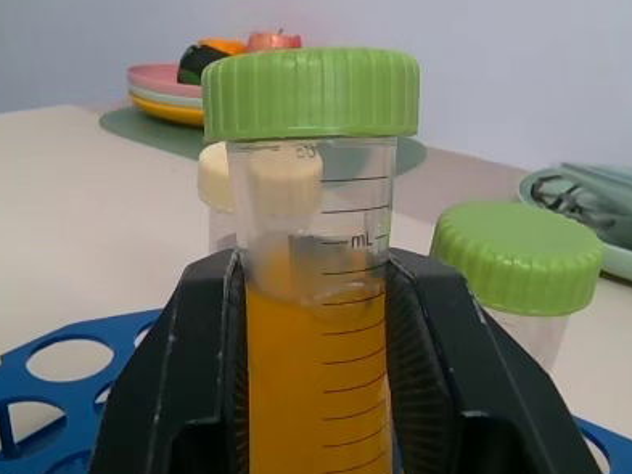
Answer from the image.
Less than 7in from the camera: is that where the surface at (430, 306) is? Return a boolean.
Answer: true
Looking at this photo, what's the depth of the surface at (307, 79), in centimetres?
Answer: 8.6cm
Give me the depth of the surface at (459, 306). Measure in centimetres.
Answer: 8.7cm
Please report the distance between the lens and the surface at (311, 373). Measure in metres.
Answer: 0.101m
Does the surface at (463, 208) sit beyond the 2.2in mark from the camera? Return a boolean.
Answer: true
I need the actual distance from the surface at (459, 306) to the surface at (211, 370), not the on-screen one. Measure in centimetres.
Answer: 3.6cm
